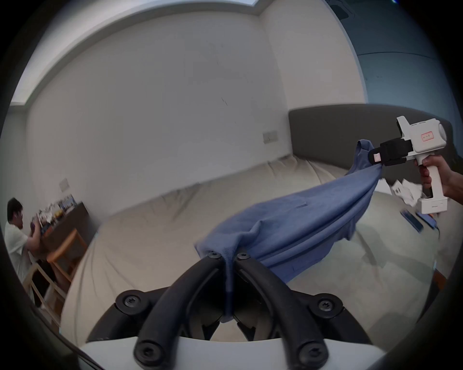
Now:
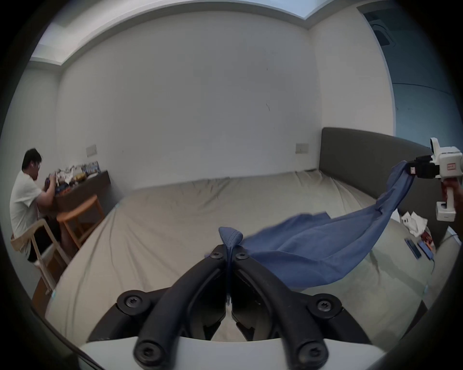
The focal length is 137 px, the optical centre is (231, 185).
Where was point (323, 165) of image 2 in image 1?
[297, 149]
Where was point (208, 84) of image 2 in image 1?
[159, 92]
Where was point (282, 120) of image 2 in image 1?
[244, 112]
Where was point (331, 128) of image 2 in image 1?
[298, 109]
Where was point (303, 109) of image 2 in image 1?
[265, 96]
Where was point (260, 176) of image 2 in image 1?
[231, 175]
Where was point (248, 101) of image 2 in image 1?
[203, 100]
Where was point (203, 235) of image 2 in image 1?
[171, 253]
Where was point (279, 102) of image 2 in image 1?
[236, 94]
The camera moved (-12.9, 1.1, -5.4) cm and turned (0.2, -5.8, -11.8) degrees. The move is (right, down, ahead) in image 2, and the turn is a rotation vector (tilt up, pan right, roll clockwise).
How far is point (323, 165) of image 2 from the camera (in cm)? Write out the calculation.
In image 1: (297, 149)
Lens distortion: too large to triangulate
Estimated depth ~ 125.9 cm
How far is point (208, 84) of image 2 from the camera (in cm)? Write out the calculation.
In image 1: (159, 92)
Lens distortion: too large to triangulate
Estimated depth ~ 93.2 cm
